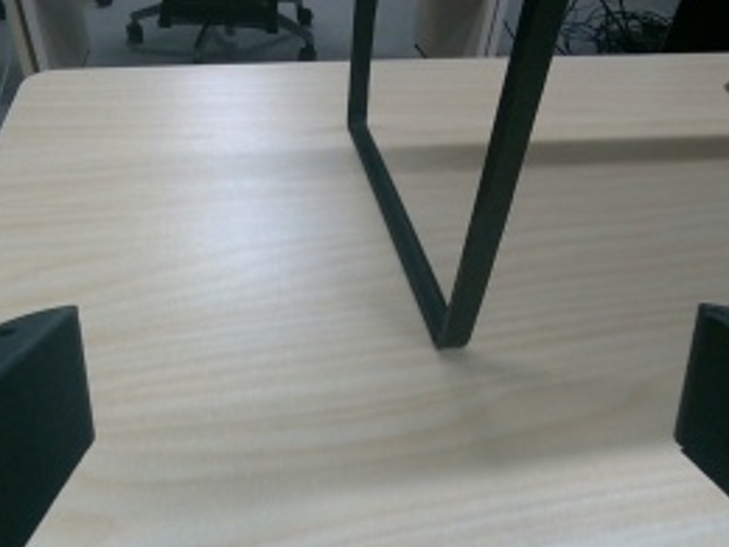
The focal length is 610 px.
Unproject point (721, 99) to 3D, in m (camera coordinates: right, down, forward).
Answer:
(0.241, -0.118, 0.425)

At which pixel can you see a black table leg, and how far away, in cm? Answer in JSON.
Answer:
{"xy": [483, 225], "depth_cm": 19.0}

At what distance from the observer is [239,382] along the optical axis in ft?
0.692

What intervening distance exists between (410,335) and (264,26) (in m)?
1.824

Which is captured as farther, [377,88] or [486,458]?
[377,88]

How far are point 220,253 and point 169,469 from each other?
0.336ft

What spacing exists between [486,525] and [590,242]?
0.505 feet

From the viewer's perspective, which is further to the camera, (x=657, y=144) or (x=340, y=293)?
(x=657, y=144)

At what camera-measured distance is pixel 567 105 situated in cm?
39.8

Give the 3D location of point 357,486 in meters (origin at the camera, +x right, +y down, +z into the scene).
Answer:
(-0.002, 0.065, 0.186)

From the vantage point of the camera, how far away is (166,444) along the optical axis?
190 millimetres

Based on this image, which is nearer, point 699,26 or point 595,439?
point 595,439

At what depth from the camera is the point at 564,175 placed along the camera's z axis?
331 millimetres

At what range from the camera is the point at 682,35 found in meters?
1.457

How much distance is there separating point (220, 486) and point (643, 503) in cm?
13.0

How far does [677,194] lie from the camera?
12.81 inches

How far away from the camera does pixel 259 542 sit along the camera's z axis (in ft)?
0.558

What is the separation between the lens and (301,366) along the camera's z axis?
8.62 inches
